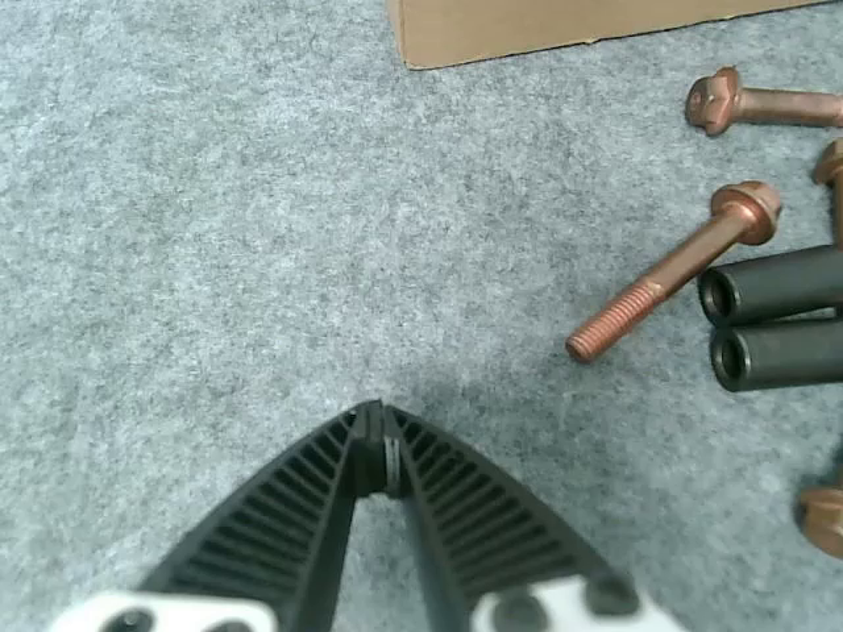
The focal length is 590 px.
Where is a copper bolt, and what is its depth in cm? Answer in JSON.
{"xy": [823, 500], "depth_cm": 14.4}
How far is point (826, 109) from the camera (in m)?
0.190
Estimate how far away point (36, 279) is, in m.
0.181
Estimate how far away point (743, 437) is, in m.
0.161
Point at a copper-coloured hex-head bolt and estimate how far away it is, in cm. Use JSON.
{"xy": [747, 207], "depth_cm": 17.0}
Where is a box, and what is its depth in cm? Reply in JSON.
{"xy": [440, 33], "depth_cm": 19.6}
